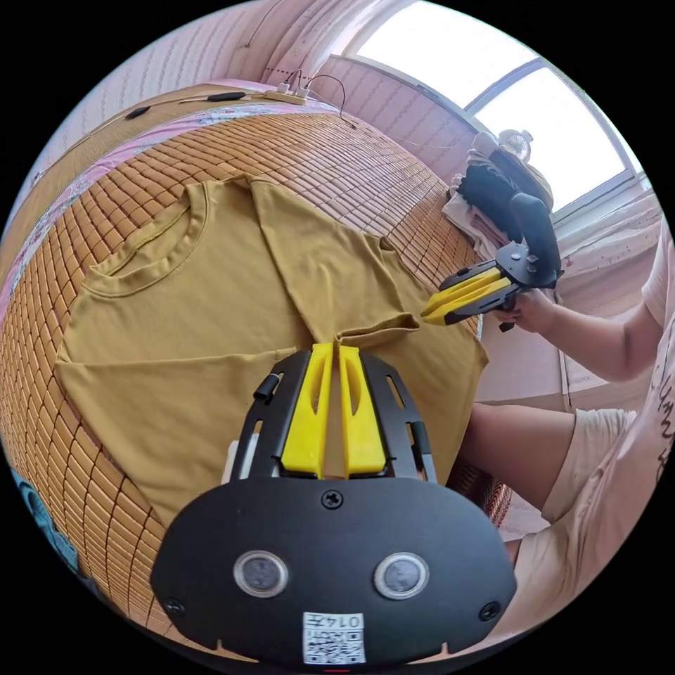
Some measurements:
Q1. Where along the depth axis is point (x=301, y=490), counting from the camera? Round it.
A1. around 2 inches

